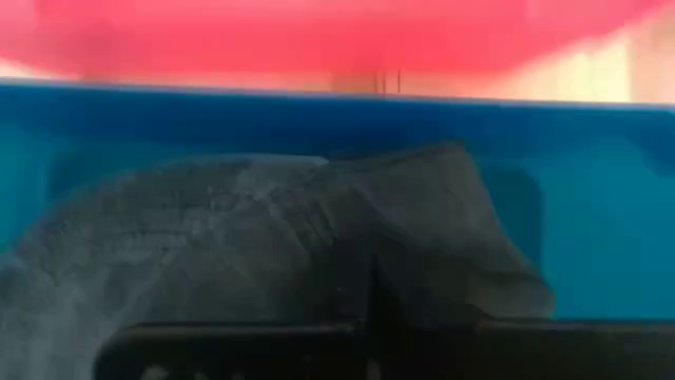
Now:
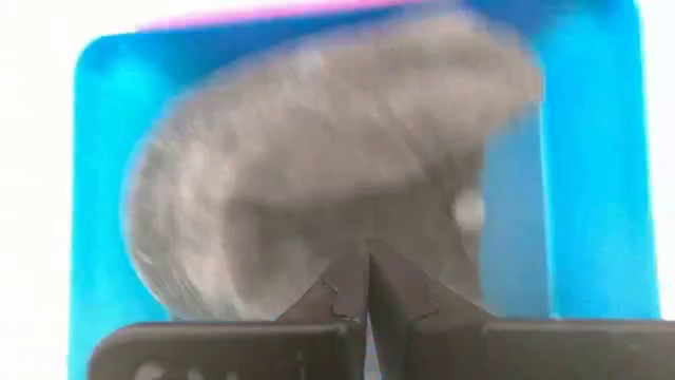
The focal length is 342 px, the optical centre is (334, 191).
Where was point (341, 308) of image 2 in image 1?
on the gripper
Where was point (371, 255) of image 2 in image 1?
on the gripper
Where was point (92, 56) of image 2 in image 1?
out of view
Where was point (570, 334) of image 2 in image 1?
on the gripper
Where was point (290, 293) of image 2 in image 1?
out of view
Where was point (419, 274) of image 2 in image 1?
on the gripper
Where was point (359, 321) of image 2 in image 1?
on the gripper
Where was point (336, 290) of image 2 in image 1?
on the gripper
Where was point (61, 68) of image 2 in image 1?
out of view
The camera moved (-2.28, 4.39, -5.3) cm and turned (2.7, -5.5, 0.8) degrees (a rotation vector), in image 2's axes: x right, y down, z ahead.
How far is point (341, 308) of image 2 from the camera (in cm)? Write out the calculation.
Same point in image 1: it moves with the camera, so can't triangulate
Depth ≈ 6.2 cm
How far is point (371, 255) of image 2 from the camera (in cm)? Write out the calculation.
Same point in image 1: it moves with the camera, so can't triangulate
Depth ≈ 8.8 cm
